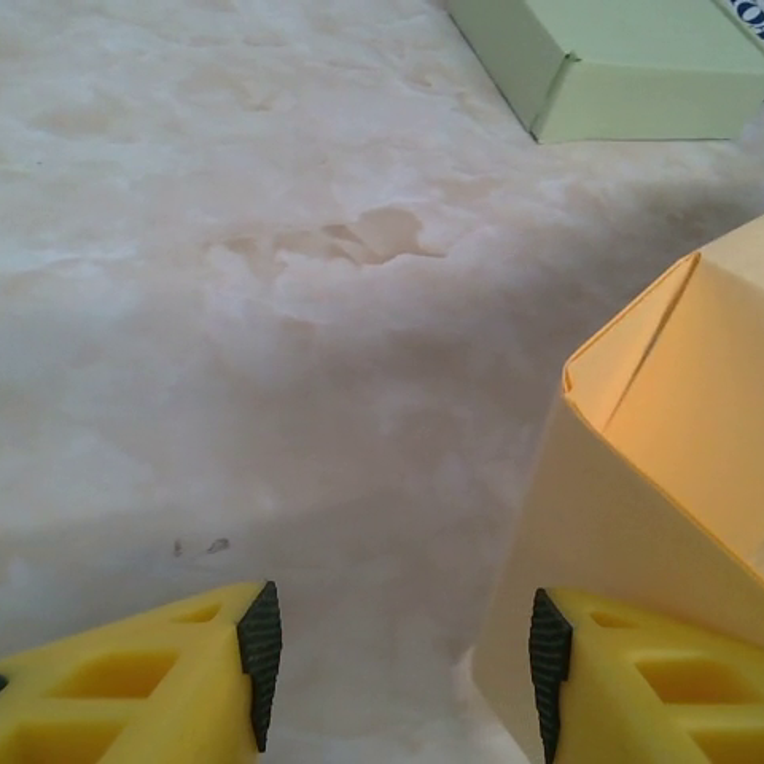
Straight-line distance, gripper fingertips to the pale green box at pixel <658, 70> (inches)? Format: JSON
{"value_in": 11.6}
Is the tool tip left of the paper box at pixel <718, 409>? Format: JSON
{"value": true}
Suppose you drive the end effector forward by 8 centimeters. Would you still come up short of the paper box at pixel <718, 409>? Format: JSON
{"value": false}
